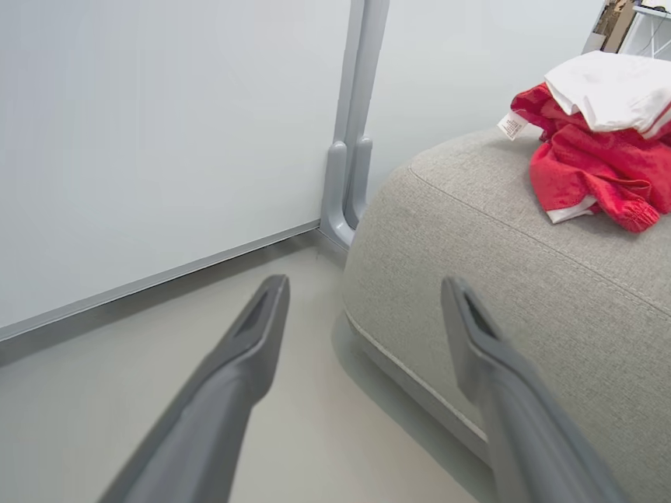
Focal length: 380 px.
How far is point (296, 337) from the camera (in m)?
0.615
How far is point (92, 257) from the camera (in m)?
0.481
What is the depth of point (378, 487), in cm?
45.6
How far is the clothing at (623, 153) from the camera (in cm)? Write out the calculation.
True size ≈ 14.4 cm
Edges: (616, 223), (635, 56)
Size in the image = √((635 − 616)² + (223 − 56)²) = 168 px
Depth = focal length × true size / size in the image = 380 × 14.4 / 168 = 32.6 cm
